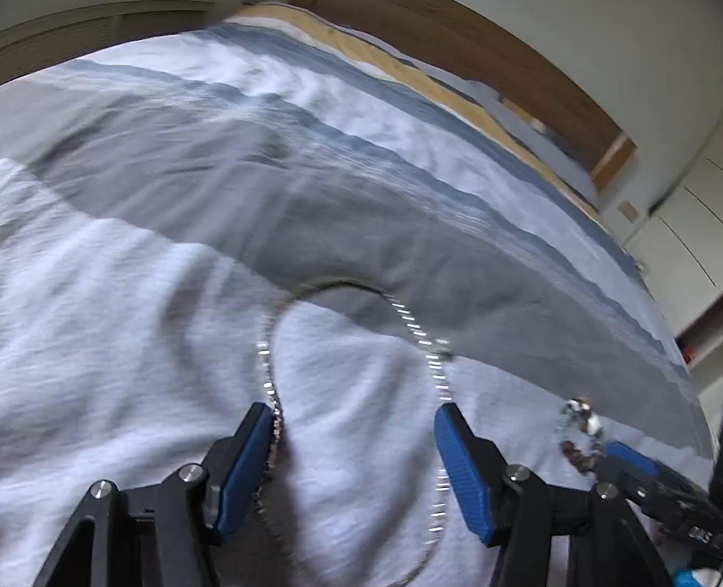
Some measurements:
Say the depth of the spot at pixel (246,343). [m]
0.120 m

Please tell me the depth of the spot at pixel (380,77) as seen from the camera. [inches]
31.1 in

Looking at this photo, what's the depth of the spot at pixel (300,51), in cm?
66.8 cm

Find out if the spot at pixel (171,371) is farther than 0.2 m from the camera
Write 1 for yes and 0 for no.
0

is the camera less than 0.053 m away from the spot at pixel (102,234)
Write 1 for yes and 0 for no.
0

